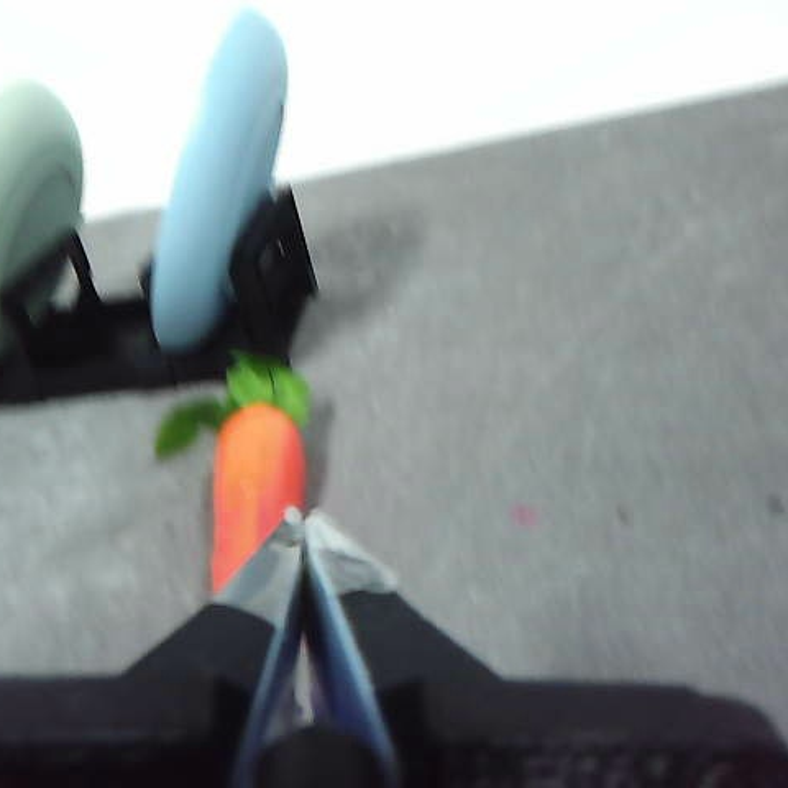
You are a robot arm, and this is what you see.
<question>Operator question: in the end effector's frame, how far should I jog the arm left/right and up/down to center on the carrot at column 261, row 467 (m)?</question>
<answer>0.018 m left, then 0.073 m down</answer>
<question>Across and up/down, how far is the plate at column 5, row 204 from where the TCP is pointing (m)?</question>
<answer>0.169 m left, then 0.019 m up</answer>
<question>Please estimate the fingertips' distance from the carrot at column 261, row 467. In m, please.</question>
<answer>0.184 m</answer>
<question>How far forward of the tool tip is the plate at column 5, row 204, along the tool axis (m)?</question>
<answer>0.316 m</answer>
